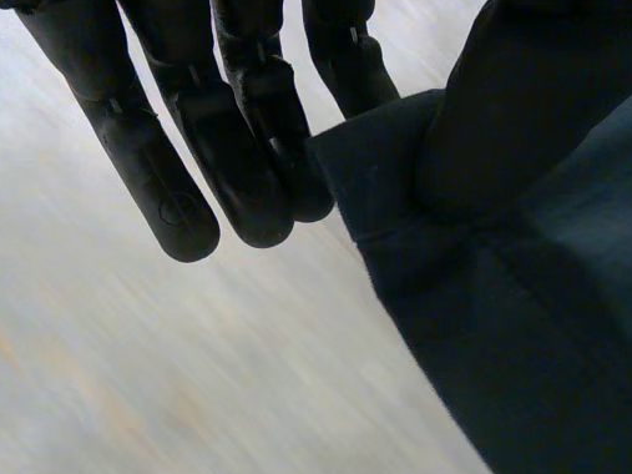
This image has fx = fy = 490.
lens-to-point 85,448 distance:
47.4 centimeters
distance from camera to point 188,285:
51.0 centimeters
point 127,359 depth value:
49.1 centimeters
